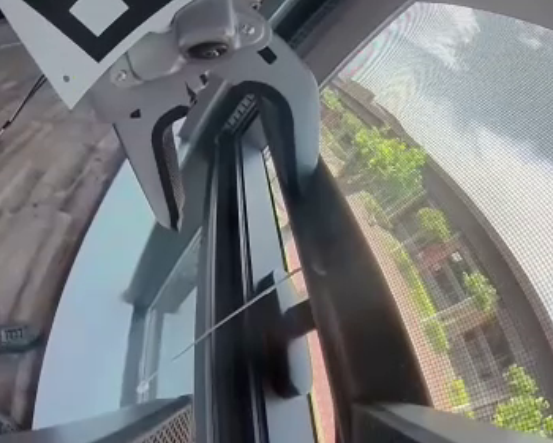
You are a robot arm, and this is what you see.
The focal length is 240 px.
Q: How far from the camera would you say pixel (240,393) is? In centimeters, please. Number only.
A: 15
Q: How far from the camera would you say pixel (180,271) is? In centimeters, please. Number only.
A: 75
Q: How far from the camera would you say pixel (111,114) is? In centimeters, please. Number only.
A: 11
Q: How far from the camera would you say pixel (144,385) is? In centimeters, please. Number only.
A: 66
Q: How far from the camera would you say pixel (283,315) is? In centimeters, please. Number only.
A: 18
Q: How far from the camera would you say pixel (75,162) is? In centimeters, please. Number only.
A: 128
